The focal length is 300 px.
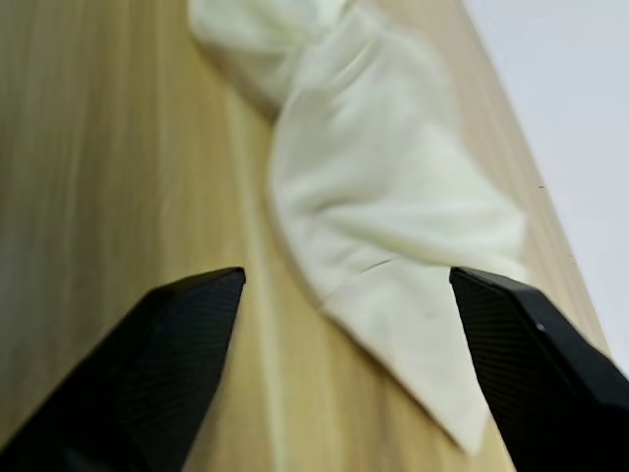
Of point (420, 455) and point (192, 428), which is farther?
point (420, 455)

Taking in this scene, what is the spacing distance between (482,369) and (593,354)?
0.029 m

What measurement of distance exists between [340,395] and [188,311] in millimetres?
98

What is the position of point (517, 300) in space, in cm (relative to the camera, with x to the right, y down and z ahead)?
(4.3, 1.0, 6.5)

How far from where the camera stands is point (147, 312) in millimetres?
62

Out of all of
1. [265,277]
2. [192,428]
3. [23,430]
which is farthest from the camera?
[265,277]

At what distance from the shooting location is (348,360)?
0.148m

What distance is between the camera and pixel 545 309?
6.3 cm

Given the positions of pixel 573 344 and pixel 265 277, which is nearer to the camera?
pixel 573 344

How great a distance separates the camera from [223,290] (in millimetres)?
86

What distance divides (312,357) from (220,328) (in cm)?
6.5

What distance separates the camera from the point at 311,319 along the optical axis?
0.143m

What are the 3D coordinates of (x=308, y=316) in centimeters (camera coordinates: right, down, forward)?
(-0.5, 3.0, 14.3)

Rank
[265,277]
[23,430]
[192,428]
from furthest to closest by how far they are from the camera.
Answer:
[265,277], [192,428], [23,430]

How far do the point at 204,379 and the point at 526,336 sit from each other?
0.074m

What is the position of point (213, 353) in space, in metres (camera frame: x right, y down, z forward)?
(-0.028, 0.027, 0.080)

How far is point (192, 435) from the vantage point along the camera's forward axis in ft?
0.232

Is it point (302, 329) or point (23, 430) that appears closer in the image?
point (23, 430)

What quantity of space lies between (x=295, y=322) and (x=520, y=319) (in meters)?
0.094

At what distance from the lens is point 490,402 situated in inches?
2.95

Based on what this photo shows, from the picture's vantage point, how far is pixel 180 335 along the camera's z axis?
65mm

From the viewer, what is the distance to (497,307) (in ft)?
0.233
